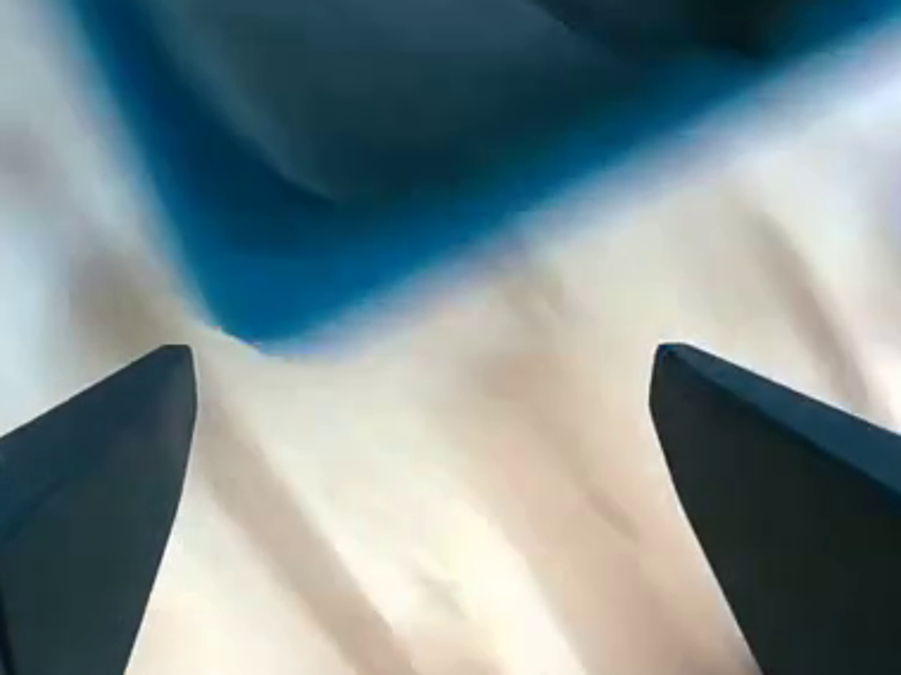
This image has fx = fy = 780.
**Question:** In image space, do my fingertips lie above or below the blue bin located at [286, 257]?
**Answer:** Below.

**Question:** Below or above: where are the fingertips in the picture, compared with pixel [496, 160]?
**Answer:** Below.

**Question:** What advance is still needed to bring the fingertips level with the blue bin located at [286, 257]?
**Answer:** Roughly 4.4 in.

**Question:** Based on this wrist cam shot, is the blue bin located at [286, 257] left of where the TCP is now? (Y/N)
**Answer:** Y

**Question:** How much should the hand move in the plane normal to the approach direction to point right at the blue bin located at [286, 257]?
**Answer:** Left 1.4 in / down 0.8 in.

